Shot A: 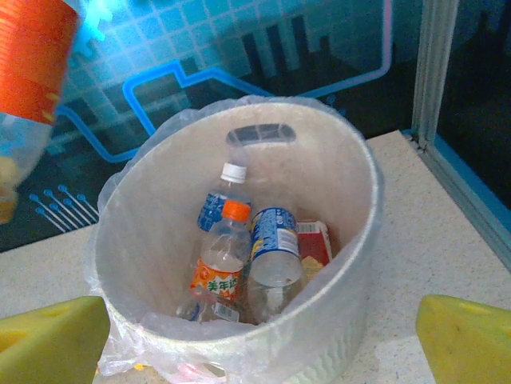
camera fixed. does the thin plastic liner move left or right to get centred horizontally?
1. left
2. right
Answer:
2
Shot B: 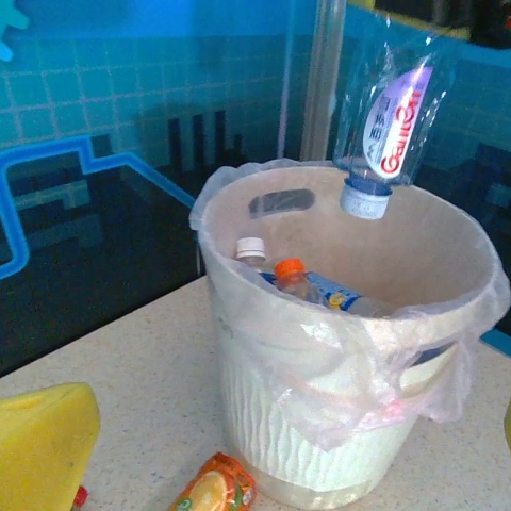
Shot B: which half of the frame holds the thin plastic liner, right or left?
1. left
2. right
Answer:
2
